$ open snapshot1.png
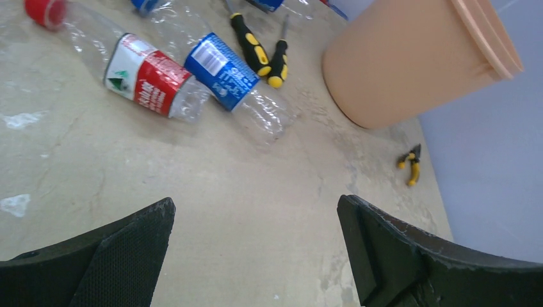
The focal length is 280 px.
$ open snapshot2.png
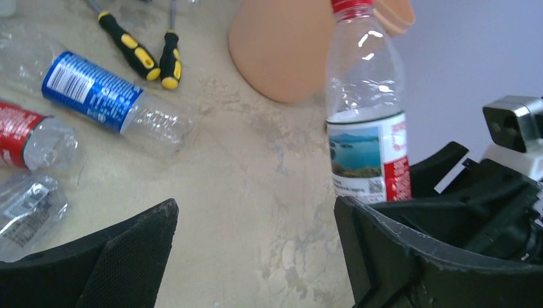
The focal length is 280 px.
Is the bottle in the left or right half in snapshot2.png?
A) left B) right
B
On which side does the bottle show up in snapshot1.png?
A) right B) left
B
